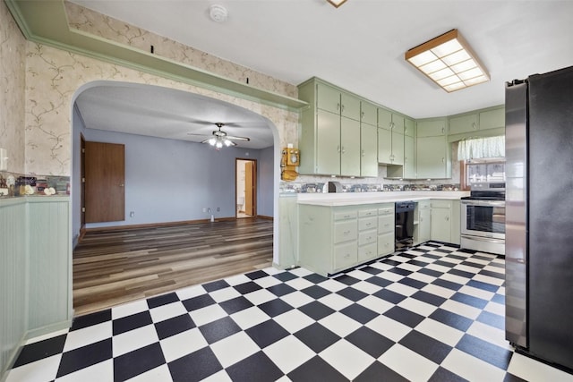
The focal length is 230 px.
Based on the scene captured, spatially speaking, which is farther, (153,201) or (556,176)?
(153,201)

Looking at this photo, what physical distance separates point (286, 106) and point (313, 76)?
1.68 ft

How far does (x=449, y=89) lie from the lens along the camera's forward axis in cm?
331

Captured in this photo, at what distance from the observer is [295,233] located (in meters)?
3.25

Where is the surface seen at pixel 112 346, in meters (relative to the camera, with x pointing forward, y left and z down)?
(1.61, 1.20, 1.07)

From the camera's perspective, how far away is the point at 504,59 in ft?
8.57

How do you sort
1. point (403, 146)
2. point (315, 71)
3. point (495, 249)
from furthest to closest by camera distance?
point (403, 146), point (495, 249), point (315, 71)

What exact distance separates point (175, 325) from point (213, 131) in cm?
455

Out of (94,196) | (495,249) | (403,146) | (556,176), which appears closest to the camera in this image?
(556,176)

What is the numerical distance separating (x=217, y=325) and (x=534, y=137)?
2.59 metres

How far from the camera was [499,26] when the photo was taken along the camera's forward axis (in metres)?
2.08

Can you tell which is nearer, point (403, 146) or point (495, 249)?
point (495, 249)

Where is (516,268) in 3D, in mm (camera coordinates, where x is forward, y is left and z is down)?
(1575, -1545, 524)

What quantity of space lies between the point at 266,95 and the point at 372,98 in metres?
1.93

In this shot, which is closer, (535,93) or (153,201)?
(535,93)

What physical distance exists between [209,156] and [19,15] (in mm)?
5700

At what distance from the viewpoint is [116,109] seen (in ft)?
13.8

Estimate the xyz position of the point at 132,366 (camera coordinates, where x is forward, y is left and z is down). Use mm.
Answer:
(1430, 937, 1071)

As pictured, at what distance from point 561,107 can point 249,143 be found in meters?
6.44

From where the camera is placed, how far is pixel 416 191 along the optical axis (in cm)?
533

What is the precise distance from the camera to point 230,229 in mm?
5930

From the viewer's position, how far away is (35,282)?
174 cm

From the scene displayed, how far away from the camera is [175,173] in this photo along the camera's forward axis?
664cm
